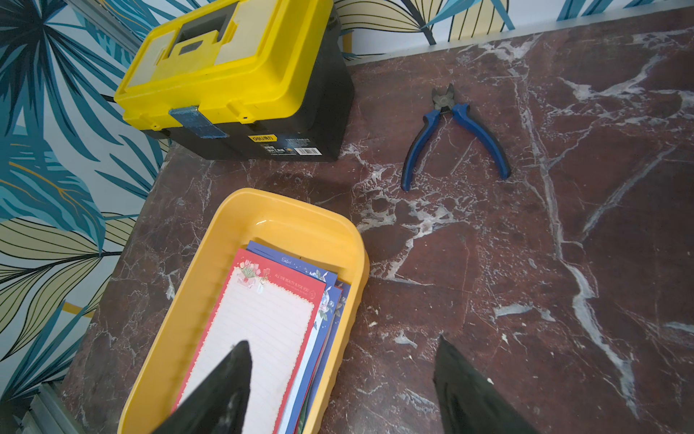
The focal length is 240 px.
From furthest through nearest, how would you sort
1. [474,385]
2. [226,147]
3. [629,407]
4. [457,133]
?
[226,147] → [457,133] → [629,407] → [474,385]

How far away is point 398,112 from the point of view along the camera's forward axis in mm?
377

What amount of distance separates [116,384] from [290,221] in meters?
0.427

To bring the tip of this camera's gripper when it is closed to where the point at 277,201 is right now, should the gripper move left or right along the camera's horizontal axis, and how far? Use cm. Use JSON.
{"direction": "left", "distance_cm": 8.6}

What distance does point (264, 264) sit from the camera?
37.2cm

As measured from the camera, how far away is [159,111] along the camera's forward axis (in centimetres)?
36.3

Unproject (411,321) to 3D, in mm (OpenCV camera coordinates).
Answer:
(80, 114, 277)

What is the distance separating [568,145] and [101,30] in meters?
0.897

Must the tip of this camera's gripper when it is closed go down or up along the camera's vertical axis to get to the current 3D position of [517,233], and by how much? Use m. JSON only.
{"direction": "up", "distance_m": 0.031}

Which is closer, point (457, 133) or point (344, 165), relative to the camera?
point (457, 133)

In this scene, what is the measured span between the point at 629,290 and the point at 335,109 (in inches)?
14.42

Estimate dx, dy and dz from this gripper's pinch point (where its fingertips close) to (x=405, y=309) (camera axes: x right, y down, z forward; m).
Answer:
(0.075, 0.053, 0.189)

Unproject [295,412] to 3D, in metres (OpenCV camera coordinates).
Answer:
(-0.052, 0.212, 0.279)

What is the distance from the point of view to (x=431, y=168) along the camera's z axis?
0.326 metres

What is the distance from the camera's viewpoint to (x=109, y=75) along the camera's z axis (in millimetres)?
570

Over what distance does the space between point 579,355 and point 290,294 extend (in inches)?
12.02

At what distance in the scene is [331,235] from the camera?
0.340 metres

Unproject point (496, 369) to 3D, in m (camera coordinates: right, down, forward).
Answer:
(0.150, 0.140, 0.235)

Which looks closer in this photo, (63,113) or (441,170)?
(441,170)

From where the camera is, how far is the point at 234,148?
434 millimetres

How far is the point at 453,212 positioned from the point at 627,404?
0.657ft

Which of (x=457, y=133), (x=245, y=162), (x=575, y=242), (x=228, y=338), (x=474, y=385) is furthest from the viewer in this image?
(x=245, y=162)

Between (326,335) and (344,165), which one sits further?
(344,165)

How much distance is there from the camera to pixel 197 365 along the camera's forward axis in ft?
1.182

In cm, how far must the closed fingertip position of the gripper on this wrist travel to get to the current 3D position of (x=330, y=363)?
15.6

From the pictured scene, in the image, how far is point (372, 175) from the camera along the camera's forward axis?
14.15 inches

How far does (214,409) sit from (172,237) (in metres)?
0.539
